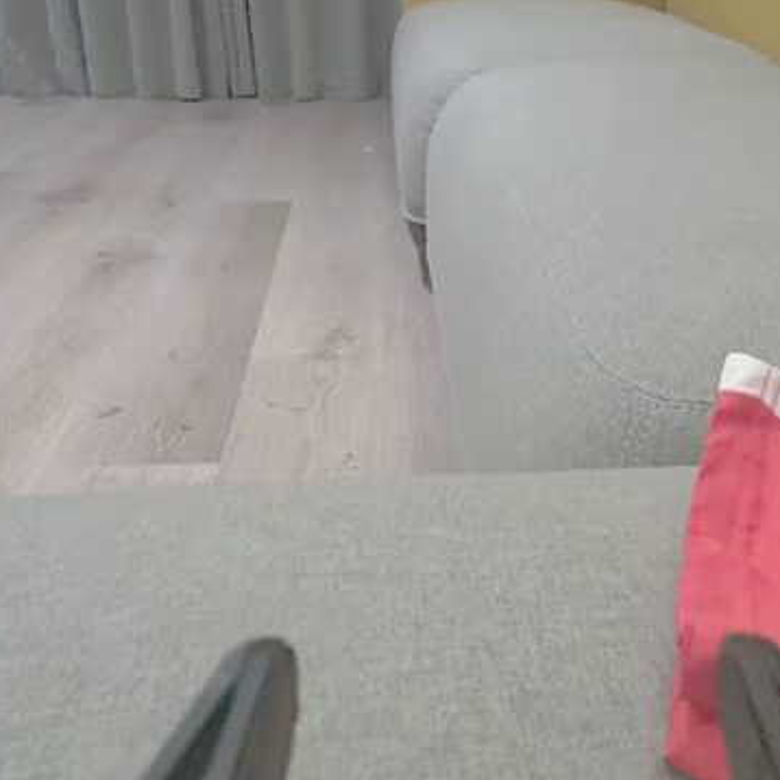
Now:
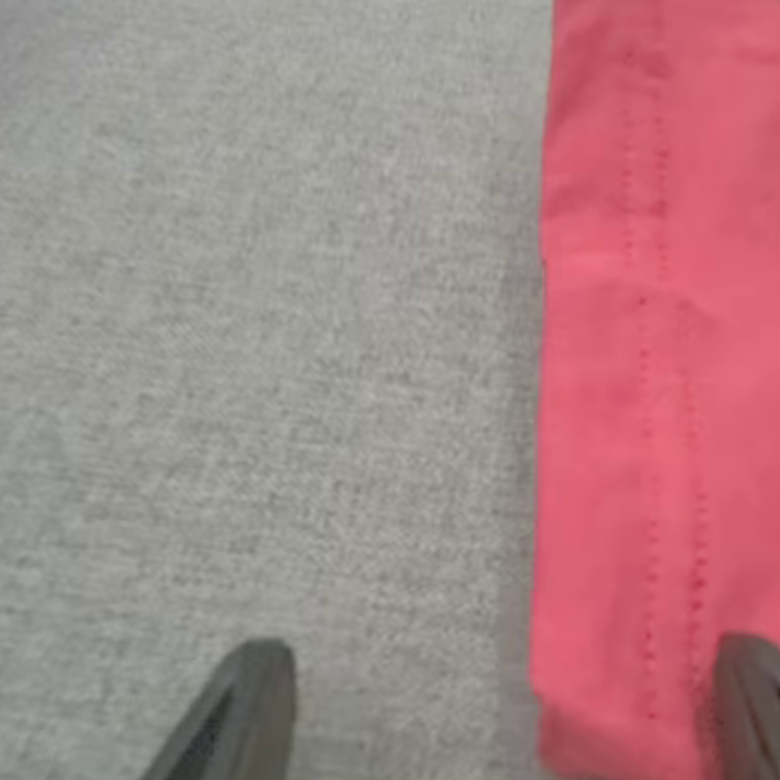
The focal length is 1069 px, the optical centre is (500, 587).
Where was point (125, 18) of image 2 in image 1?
out of view
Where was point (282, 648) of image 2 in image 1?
moved
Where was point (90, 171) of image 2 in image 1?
out of view
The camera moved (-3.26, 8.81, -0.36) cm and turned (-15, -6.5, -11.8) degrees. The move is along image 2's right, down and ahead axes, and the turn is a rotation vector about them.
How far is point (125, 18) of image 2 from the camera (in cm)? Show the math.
In image 1: out of view, so can't triangulate
Depth ≈ 20.7 cm
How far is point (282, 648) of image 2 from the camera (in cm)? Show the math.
In image 1: it moved, so can't triangulate
Depth ≈ 10.2 cm
